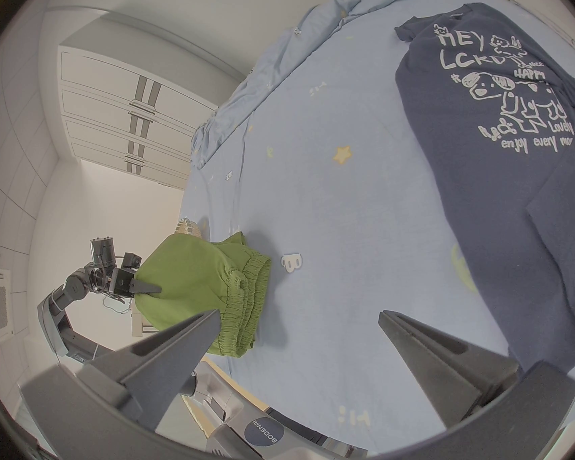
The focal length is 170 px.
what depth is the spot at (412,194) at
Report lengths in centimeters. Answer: 17.5 cm or so.
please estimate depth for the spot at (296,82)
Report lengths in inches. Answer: Roughly 17.2 in from the viewpoint.
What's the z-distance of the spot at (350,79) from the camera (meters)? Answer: The camera is 0.281 m from the spot at (350,79).
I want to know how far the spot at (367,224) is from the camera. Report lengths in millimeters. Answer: Roughly 211 mm.
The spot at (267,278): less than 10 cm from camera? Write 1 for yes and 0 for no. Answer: 0
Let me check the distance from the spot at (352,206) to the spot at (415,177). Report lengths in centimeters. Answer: The distance is about 9.1 cm.
